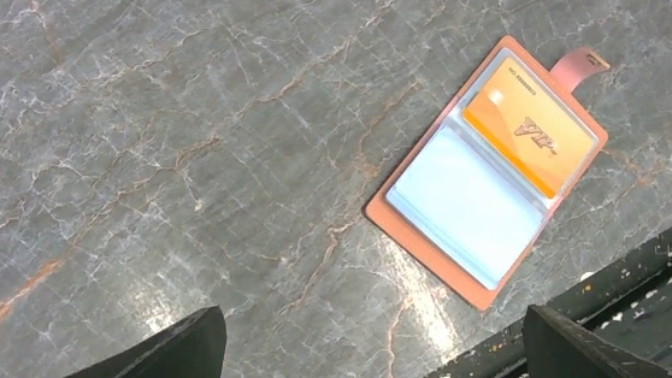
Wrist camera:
Relative to the end effector, the black rail at pixel x=631, y=325 falls on the right.
The orange-yellow credit card at pixel x=530, y=127 sits 24.7 centimetres from the gripper's fingertips.
Along where the gripper points, the separation between its tips and the holder at pixel x=476, y=193 is 16.3 centimetres.
The z-distance from the camera to the black rail at pixel x=631, y=325 is 38.0 centimetres.
Horizontally, the holder at pixel x=476, y=193 is offset from the gripper to the right.
